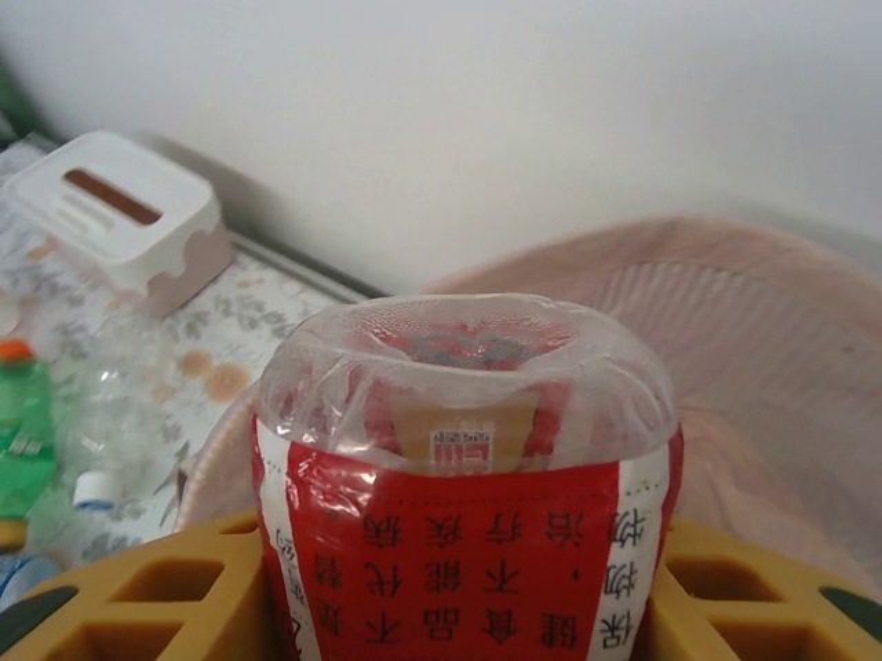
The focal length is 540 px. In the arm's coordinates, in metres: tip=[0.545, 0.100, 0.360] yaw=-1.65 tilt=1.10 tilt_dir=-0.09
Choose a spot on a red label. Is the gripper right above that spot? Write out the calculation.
Red label: at (469, 551)
Where the gripper would land: (445, 527)
Offset right in the image ≈ 0.001 m
Offset up in the image ≈ -0.013 m
Image right, in the arm's axes = (cos(yaw), sin(yaw)) = (cos(-1.65), sin(-1.65)) = (-0.079, -0.997)
Image up, in the arm's axes = (-sin(yaw), cos(yaw)) = (0.997, -0.079)
Move = offset right × image right + offset up × image up = 0.001 × (-0.079, -0.997) + (-0.013) × (0.997, -0.079) = (-0.013, 0.000) m
New position = tip + move = (0.545, 0.100) + (-0.013, 0.000) = (0.532, 0.100) m
Distance to move = √((-0.013)² + 0.000²) = 0.013 m
Lined up (within 0.02 m)? 0.013 < 0.02, so yes
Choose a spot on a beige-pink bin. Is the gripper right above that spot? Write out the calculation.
Beige-pink bin: at (786, 344)
Where the gripper would land: (445, 527)
Offset right in the image ≈ 0.134 m
Offset up in the image ≈ 0.092 m
Image right, in the arm's axes = (cos(yaw), sin(yaw)) = (cos(-1.65), sin(-1.65)) = (-0.079, -0.997)
Image up, in the arm's axes = (-sin(yaw), cos(yaw)) = (0.997, -0.079)
Move = offset right × image right + offset up × image up = 0.134 × (-0.079, -0.997) + 0.092 × (0.997, -0.079) = (0.081, -0.141) m
New position = tip + move = (0.545, 0.100) + (0.081, -0.141) = (0.626, -0.041) m
Distance to move = √(0.081² + (-0.141)²) = 0.163 m
Lined up (within 0.02 m)? 0.163 ≥ 0.02, so no
